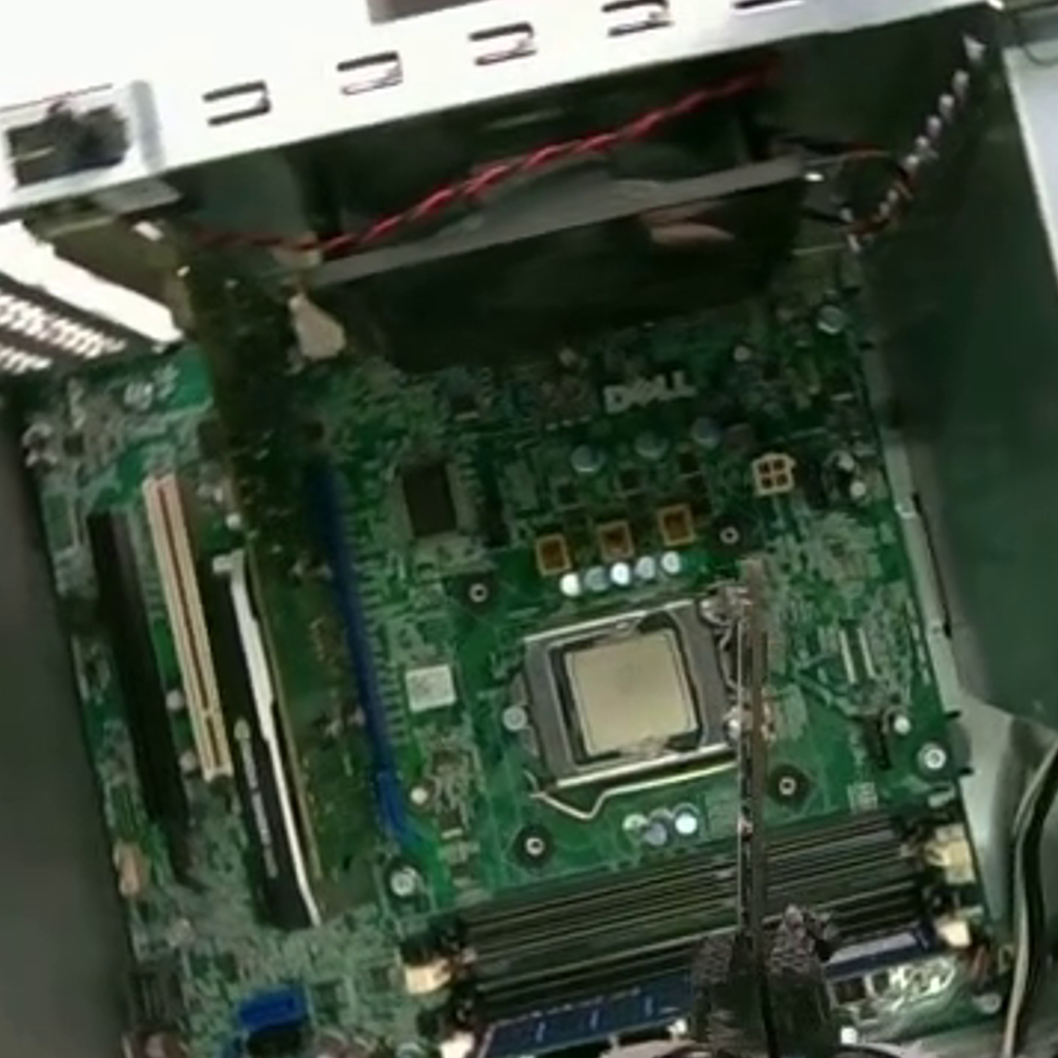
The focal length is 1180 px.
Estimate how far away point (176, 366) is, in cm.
34.4
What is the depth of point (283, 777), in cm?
27.0
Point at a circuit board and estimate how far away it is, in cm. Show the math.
Position in the image: (407, 629)
Opposite edges: (90, 739), (916, 611)
Size in pixels = √((916 − 90)² + (739 − 611)²) = 836 px
Physical size ≈ 24.3 cm
Distance = focal length × physical size / size in pixels = 1180 × 24.3 / 836 = 34.3 cm
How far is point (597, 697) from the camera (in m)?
0.337
